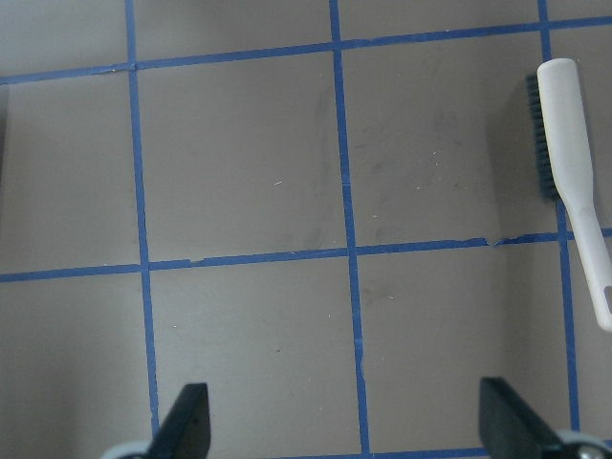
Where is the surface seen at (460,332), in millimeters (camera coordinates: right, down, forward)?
(175, 116, 508)

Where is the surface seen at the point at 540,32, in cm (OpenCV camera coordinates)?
(26.4, -22.5, 49.9)

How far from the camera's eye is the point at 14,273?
53.6 centimetres

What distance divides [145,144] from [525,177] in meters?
0.44

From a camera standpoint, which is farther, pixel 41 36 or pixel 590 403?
pixel 41 36

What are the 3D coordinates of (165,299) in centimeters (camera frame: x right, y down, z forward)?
(-16.8, 8.2, 52.6)

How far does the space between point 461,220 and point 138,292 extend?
387 mm

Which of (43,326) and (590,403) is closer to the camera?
(590,403)

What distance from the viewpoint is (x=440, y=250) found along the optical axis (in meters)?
0.51

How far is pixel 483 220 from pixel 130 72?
44.8 centimetres

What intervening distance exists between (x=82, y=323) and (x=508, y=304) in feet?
1.64

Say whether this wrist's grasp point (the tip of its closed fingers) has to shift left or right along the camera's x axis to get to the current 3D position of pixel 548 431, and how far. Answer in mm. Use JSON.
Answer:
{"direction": "right", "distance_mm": 49}

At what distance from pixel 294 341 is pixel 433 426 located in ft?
0.61

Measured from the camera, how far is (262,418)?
0.52m

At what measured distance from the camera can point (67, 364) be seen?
53.3cm

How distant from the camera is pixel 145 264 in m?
0.53

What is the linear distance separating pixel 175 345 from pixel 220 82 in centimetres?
31.5

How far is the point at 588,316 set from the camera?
499 millimetres

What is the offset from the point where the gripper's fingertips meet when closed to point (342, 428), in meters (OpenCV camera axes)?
(0.029, 0.173, 0.355)

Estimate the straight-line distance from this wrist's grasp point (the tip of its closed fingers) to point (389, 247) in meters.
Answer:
0.36

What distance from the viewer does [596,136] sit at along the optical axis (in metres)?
0.50

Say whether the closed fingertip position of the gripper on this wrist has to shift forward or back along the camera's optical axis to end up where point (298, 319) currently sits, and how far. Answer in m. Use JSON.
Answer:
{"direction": "forward", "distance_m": 0.357}

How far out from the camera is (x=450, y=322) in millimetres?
508

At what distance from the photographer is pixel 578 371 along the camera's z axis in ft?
1.64
